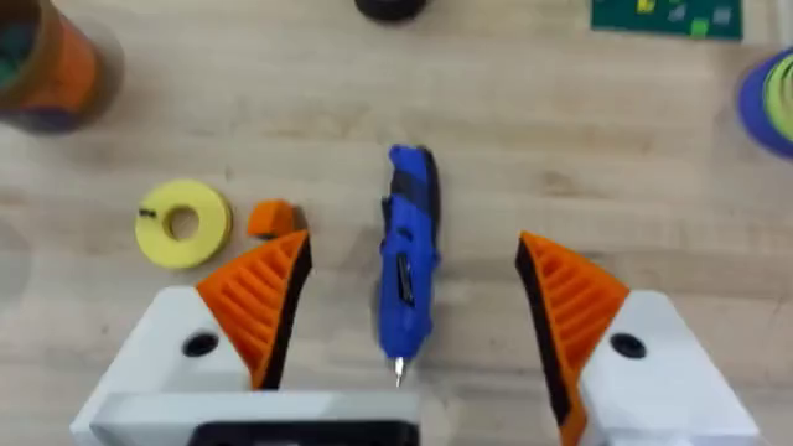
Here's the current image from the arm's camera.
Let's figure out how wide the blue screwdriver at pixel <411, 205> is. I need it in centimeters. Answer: 5.0 cm
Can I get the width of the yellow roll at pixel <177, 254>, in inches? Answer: 3.5 in
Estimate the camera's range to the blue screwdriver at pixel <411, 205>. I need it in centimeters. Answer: 42.8 cm
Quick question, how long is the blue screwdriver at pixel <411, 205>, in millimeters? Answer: 212 mm
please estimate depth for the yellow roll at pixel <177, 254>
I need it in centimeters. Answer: 44.3 cm
